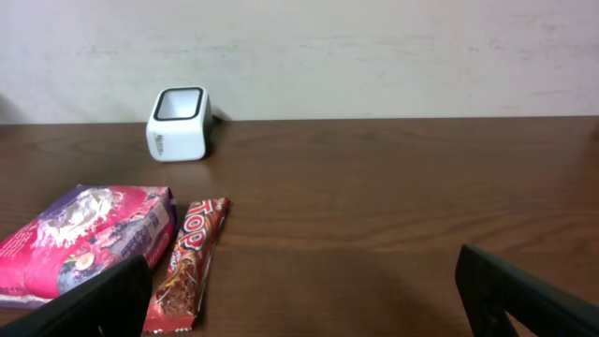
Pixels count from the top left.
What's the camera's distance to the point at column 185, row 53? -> 54.8 cm, roughly.
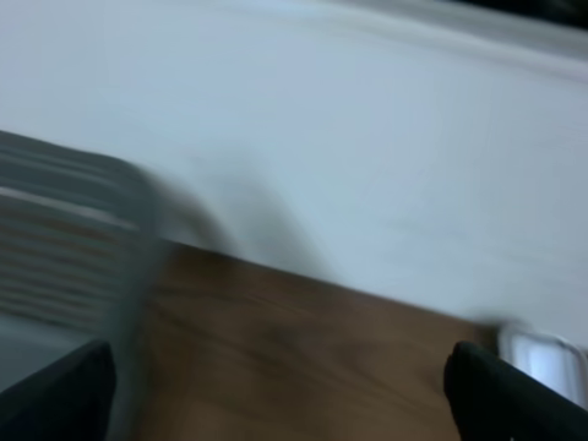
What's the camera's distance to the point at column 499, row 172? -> 40.1 cm, roughly.
